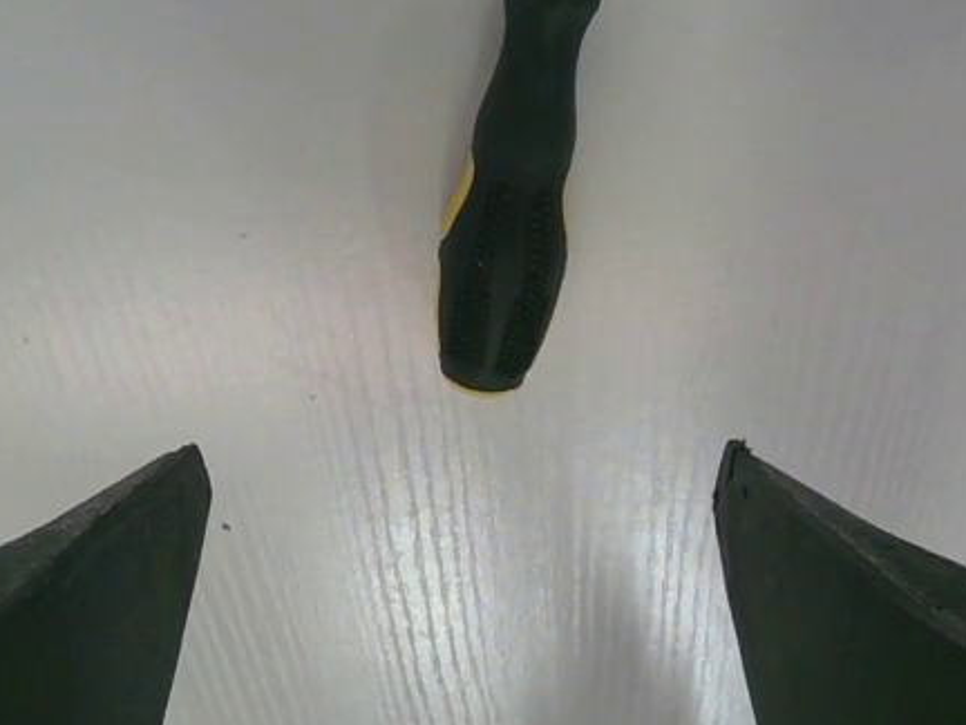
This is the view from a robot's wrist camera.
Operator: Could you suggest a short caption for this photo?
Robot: Black and yellow handle between gripper fingers
Operator: Looking at this photo, what's the depth of the screwdriver at (506, 200)?
Robot: Maybe 0.18 metres.
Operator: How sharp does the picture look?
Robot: Slightly soft and grainy
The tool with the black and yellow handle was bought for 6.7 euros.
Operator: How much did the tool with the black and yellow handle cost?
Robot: It cost 6.7 euros.
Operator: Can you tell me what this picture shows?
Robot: A black tool handle with yellow edges lies on a pale, wood-grained surface, with two dark gripper fingers reaching in from the lower corners.
